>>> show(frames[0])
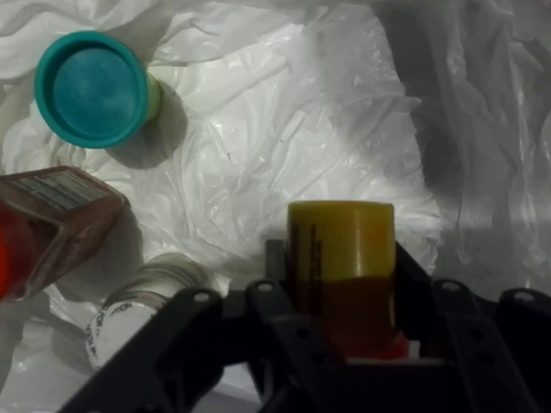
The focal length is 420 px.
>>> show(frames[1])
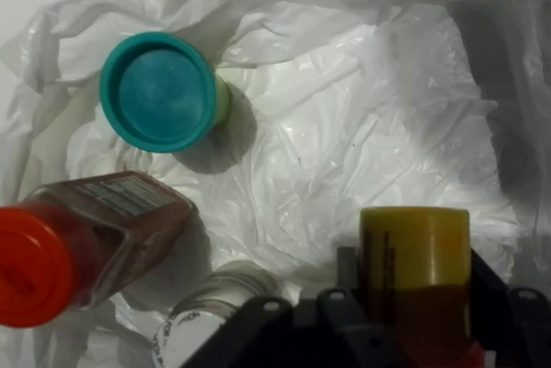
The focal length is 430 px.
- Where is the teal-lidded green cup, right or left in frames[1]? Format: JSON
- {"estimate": "left"}
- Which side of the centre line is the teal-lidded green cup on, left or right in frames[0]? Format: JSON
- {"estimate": "left"}
